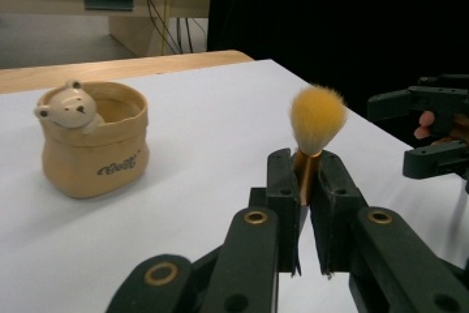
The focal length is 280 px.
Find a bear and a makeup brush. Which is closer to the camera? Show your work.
Bear: at (69, 110), depth ≈ 18.8 cm
Makeup brush: at (319, 110), depth ≈ 8.0 cm
Comparison: 8.0 < 18.8
Closer to the camera: makeup brush
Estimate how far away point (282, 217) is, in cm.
7.8
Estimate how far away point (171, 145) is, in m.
0.334
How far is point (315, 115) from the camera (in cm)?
8.0
